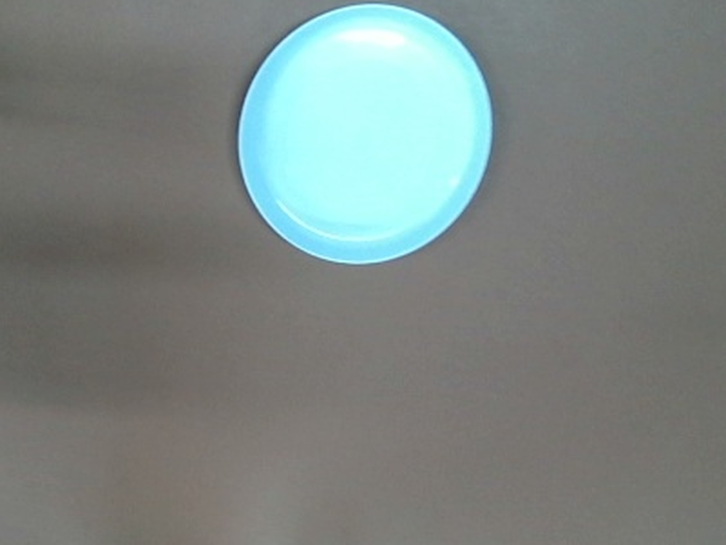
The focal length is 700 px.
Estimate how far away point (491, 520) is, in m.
0.70
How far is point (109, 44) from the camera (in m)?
0.50
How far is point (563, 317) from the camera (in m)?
0.60
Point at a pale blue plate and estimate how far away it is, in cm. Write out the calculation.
Location: (364, 125)
Endpoints: (365, 6), (365, 263)
Size in the image = 263 - 6 = 257 px
Real size ≈ 18.5 cm
Distance = focal length × real size / size in the image = 700 × 18.5 / 257 = 50.4 cm
